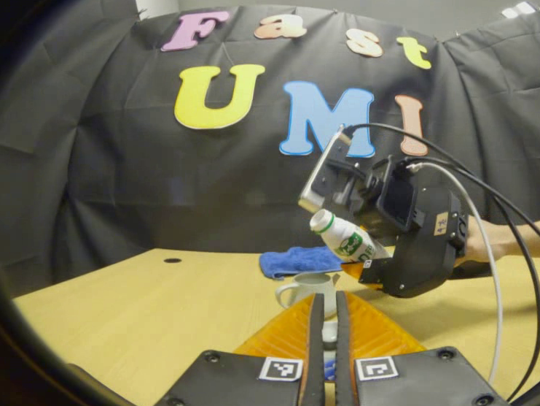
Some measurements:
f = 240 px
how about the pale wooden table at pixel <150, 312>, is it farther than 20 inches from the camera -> no
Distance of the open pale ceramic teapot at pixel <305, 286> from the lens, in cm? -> About 32.2 centimetres from the camera.
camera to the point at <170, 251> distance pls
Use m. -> Roughly 0.810 metres from the viewpoint.
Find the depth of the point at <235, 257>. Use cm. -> 76.3 centimetres, roughly.
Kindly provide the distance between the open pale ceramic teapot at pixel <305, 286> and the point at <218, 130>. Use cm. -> Approximately 67.9 centimetres.
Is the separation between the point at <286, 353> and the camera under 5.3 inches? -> yes
